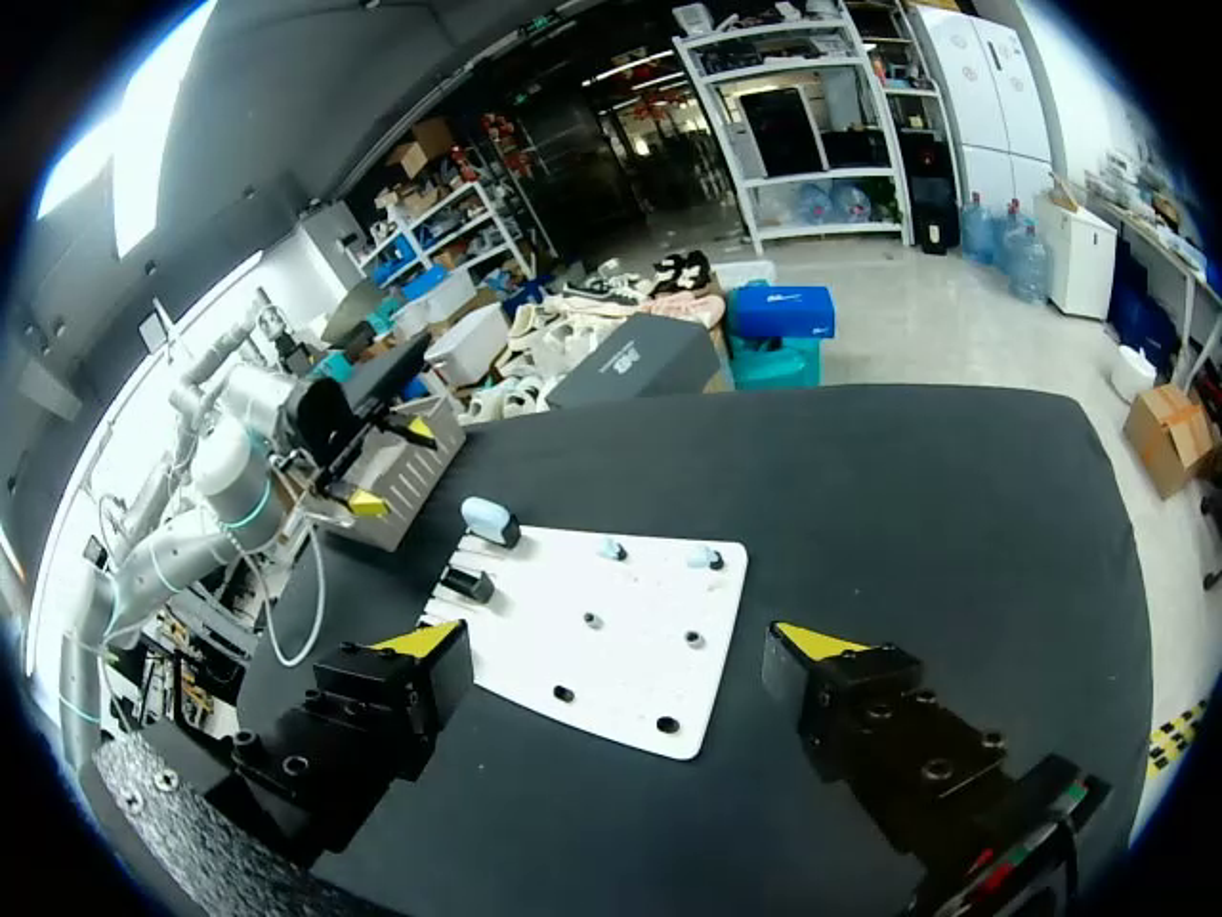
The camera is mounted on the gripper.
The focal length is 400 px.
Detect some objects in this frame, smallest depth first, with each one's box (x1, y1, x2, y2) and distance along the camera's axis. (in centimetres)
1. white board: [422, 525, 747, 760], 27.2 cm
2. black plastic part: [439, 565, 495, 604], 32.1 cm
3. light blue plastic part: [462, 497, 512, 544], 35.0 cm
4. white shoe: [502, 376, 544, 418], 98.3 cm
5. white shoe: [458, 382, 510, 426], 101.7 cm
6. teal plastic bin: [731, 338, 821, 390], 109.0 cm
7. blue box: [731, 285, 834, 338], 113.1 cm

